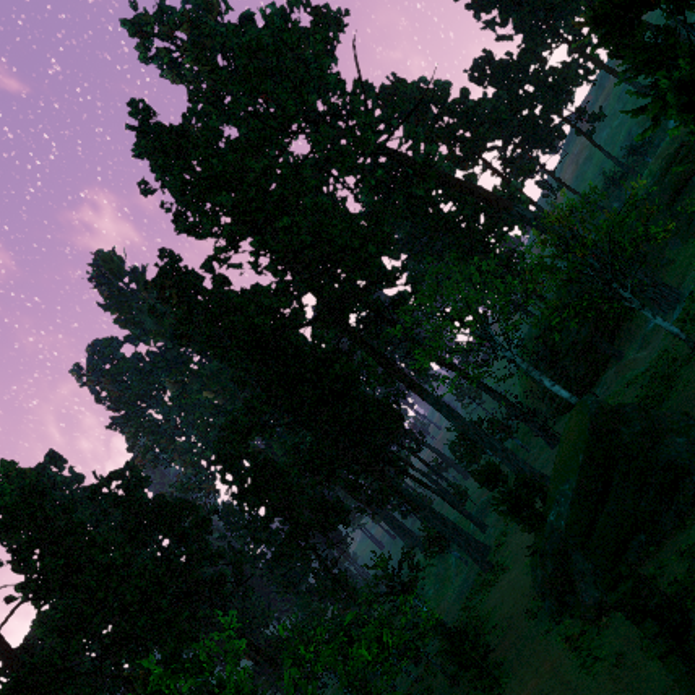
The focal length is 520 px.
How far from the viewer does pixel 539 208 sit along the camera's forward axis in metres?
57.5

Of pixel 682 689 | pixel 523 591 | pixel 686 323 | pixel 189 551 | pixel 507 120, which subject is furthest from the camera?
pixel 507 120

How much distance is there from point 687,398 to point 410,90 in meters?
35.6

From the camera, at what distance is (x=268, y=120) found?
1694 inches

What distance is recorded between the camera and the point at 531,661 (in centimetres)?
2037

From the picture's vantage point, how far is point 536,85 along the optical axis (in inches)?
2321

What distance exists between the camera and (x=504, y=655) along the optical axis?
23644mm

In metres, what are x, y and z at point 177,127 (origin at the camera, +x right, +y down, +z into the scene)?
(-13.78, -17.78, 44.71)

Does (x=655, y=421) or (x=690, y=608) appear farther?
(x=655, y=421)

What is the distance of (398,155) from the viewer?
4258 centimetres

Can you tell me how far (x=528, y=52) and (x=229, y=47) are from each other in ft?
106

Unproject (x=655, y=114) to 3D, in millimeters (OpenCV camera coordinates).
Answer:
(9423, -7055, 16008)

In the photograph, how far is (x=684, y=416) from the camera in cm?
2114

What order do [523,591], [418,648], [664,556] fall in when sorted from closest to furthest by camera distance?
[664,556] → [418,648] → [523,591]

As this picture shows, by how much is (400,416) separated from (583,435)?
64.2 feet

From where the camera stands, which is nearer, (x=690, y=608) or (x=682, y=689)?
(x=682, y=689)

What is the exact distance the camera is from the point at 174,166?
42.9 metres

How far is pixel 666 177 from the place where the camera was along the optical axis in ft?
148

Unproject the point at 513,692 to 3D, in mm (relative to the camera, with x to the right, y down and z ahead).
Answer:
(6745, 14012, 19762)

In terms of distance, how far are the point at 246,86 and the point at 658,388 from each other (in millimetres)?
34119

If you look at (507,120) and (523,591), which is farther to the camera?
(507,120)

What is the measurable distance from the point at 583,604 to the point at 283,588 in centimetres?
5176

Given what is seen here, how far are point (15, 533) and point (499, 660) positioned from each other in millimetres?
36099
